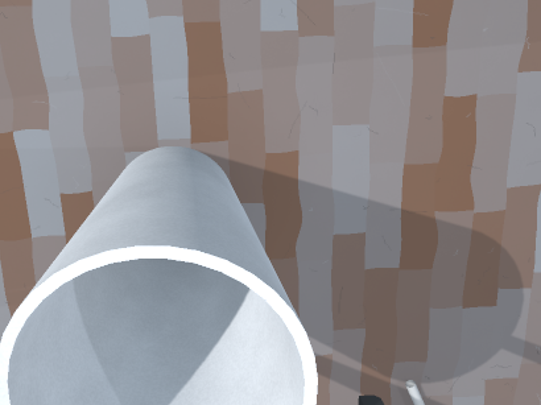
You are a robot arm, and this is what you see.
distance from camera to the cup (centimeters): 18
gripper tip distance to point (524, 156) (centimeters): 17
left or right from the fingertips to the cup: left
